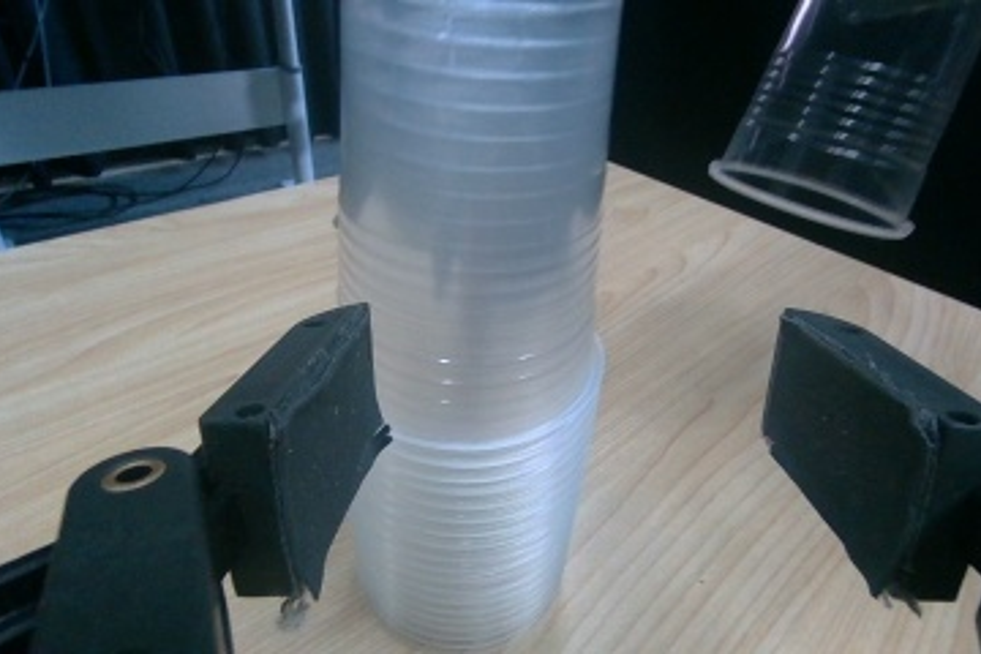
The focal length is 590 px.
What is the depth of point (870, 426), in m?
0.077
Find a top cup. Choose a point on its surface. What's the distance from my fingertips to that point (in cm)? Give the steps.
Where the fingertips would meet: pixel (567, 367), depth ≈ 11.4 cm
Top cup: pixel (867, 69), depth ≈ 16.7 cm
Forward = object depth − fingertip depth = 16.7 − 11.4 = 5.3 cm
Right of the fingertips ≈ 9.0 cm
Down from the fingertips ≈ -8.1 cm
Straight-line distance = √(forward² + right² + down²) = √(5.3² + 9.0² + (-8.1)²) = 13.2 cm
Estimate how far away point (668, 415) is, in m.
0.275
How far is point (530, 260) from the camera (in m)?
0.114
